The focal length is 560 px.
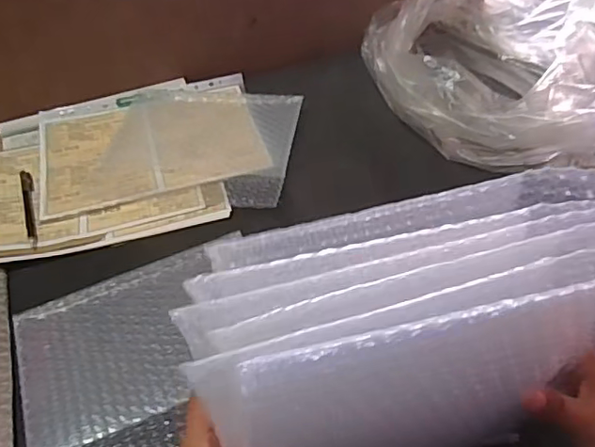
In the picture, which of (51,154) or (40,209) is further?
(51,154)

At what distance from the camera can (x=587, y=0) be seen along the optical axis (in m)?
0.773

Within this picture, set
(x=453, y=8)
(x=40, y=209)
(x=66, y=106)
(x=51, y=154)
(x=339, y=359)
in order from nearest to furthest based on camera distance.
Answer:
(x=339, y=359), (x=40, y=209), (x=51, y=154), (x=66, y=106), (x=453, y=8)

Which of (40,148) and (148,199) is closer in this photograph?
(148,199)

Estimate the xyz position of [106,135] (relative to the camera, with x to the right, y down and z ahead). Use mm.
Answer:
(-272, -124, 792)

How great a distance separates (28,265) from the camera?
63.8cm

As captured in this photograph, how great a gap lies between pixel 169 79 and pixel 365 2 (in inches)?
13.32

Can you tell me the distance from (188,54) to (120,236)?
33.7 cm

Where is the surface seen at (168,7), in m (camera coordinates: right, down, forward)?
(-0.186, -0.312, 0.804)

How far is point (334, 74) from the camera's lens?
934 millimetres

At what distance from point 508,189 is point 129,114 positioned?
644mm

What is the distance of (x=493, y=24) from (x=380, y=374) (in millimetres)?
818

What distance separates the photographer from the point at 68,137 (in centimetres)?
79.3

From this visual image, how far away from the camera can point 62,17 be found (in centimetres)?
78.4

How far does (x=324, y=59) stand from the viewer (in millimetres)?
930

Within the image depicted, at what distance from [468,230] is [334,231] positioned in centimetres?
6.8

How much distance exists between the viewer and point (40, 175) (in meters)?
0.741

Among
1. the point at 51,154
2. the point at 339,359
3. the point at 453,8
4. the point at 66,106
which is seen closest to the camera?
the point at 339,359

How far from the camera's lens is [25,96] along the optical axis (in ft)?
2.700

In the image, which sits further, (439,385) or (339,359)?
(439,385)

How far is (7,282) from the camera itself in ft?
2.049

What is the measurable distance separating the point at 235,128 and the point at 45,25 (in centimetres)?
30.4

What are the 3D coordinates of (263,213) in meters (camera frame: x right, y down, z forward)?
(-0.040, -0.012, 0.653)
